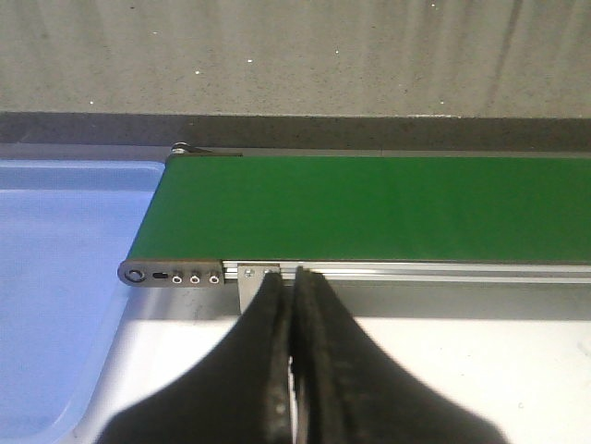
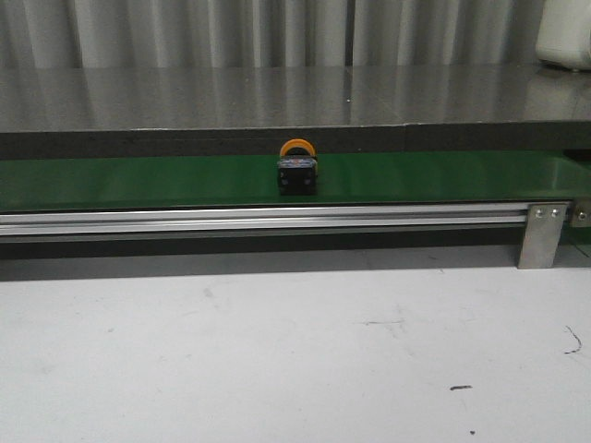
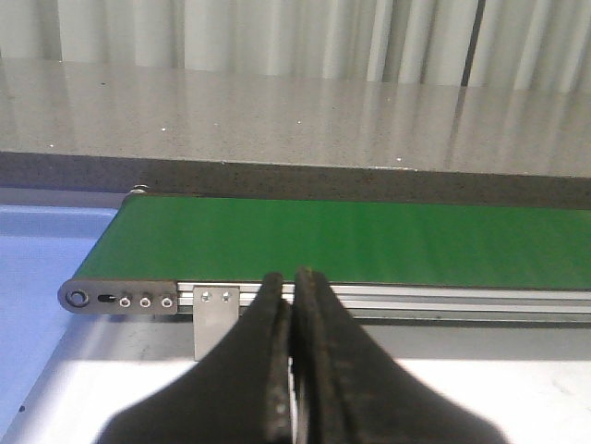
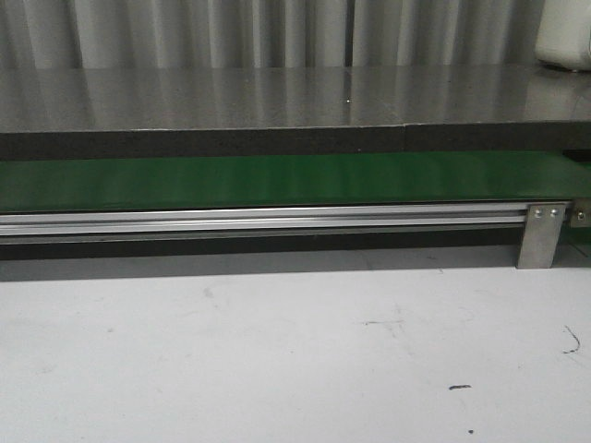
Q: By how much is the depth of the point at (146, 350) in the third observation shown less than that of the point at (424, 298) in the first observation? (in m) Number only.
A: 0.056
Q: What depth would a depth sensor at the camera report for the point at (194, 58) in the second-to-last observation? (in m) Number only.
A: 1.054
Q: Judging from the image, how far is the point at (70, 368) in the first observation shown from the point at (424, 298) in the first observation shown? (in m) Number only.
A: 0.302
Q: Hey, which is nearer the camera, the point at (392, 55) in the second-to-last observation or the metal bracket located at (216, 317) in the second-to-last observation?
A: metal bracket located at (216, 317) in the second-to-last observation
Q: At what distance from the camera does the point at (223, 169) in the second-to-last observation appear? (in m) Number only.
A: 0.500
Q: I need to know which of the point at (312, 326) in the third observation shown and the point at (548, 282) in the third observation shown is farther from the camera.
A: point at (548, 282) in the third observation shown
